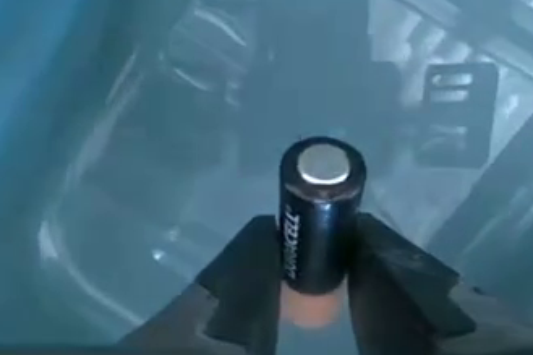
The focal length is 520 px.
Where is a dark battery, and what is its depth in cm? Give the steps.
Location: (318, 219)
Edge pixels: (277, 213), (357, 217)
Size in pixels = √((357 - 277)² + (217 - 213)²) = 80 px
Real size ≈ 1.3 cm
Distance from the camera = focal length × real size / size in pixels = 520 × 1.3 / 80 = 8.4 cm
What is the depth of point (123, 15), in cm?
13.3
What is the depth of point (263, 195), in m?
0.149
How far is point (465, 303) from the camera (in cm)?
6.7
